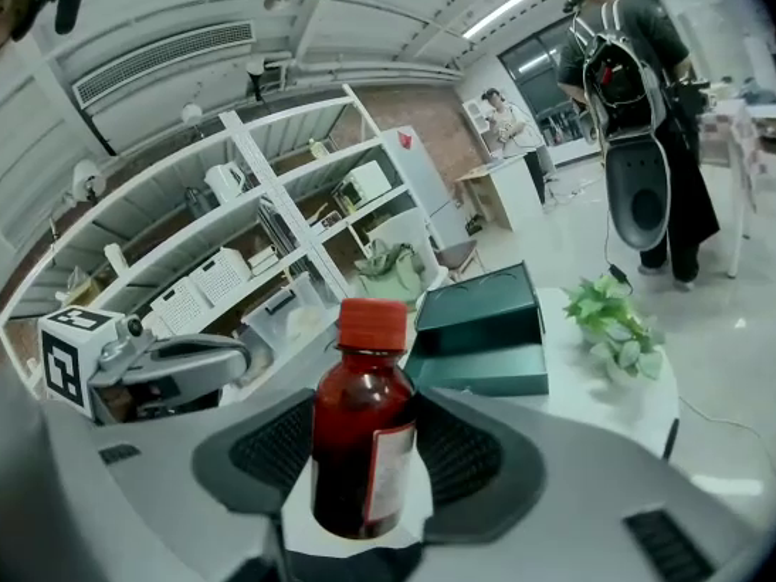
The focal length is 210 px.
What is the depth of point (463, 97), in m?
3.33
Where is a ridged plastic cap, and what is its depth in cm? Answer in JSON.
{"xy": [375, 324], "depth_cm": 9.6}
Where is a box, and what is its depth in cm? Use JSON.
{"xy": [478, 310], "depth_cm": 37.4}
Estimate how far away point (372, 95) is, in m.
2.32
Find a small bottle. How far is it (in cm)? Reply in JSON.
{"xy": [359, 420], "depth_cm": 8.8}
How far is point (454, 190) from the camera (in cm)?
295.6
